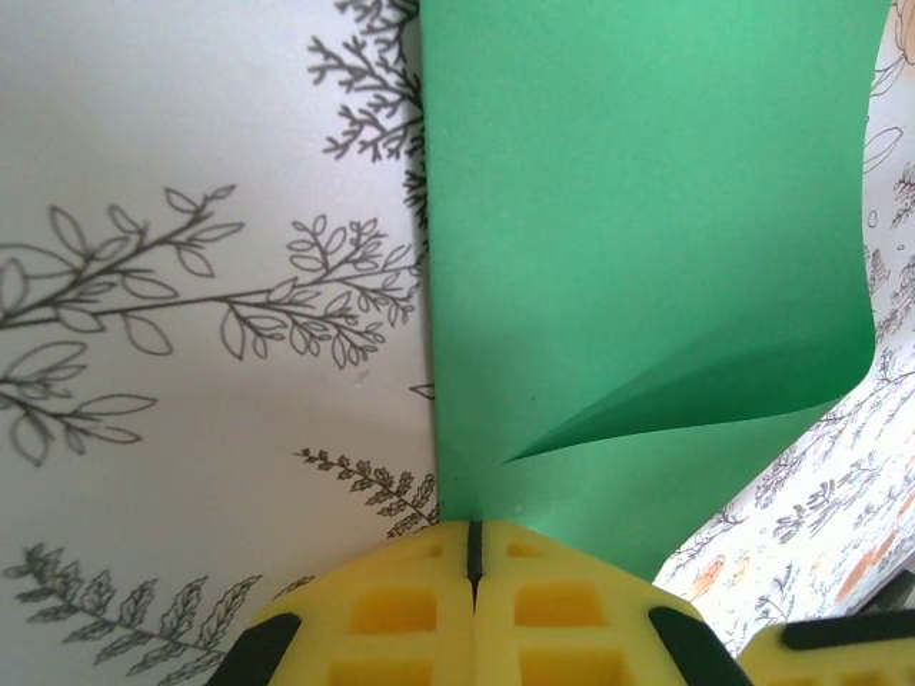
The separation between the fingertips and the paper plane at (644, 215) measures 2.4 in.
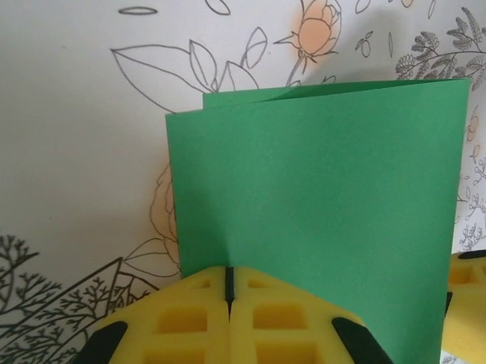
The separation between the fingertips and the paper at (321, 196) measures 1.5 in.
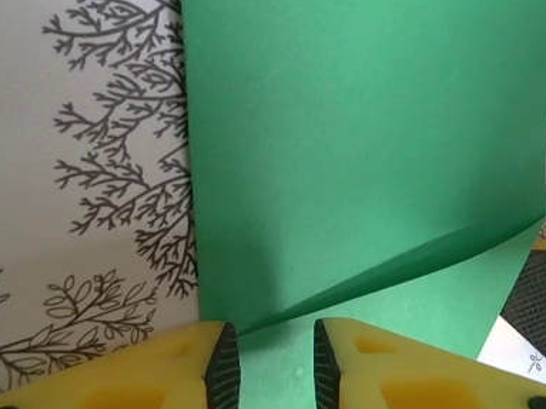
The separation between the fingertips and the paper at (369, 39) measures 2.1 in.
